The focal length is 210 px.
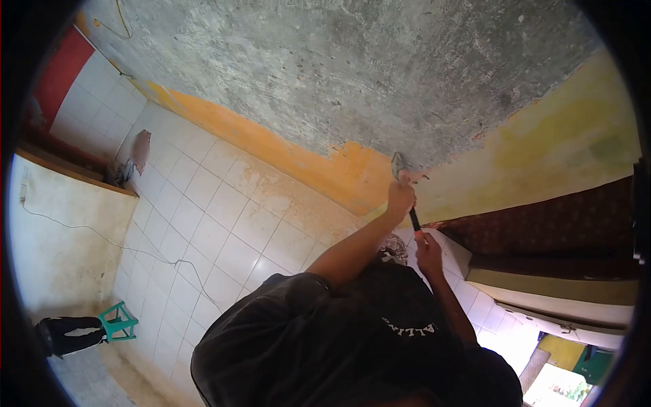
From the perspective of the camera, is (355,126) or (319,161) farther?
(319,161)

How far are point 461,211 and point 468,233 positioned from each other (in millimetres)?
1025

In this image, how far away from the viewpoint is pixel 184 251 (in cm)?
139.6

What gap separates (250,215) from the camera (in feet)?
4.824

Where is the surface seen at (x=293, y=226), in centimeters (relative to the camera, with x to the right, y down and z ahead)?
(-24.7, 11.4, 143.7)

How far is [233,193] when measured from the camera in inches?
58.78

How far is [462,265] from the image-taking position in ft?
4.838

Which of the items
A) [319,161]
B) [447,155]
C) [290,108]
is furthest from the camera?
[319,161]

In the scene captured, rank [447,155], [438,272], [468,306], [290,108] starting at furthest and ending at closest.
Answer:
[468,306] → [290,108] → [438,272] → [447,155]

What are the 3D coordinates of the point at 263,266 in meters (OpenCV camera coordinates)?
(-0.473, 0.405, 1.416)

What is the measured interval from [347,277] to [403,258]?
1.159 meters

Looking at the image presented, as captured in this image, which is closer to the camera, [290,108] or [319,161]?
[290,108]

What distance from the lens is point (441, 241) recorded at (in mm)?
1470

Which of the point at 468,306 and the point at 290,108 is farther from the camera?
the point at 468,306

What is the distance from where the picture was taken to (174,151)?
59.91 inches

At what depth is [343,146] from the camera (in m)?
0.634

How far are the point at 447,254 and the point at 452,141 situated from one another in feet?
4.719

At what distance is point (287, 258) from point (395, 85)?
51.29 inches

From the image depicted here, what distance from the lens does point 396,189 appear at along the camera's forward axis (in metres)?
0.501

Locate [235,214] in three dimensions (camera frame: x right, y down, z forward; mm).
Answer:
(-708, 29, 1470)

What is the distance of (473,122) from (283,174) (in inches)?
54.51

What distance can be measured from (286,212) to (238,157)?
2.054ft

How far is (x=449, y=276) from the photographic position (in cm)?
147.9
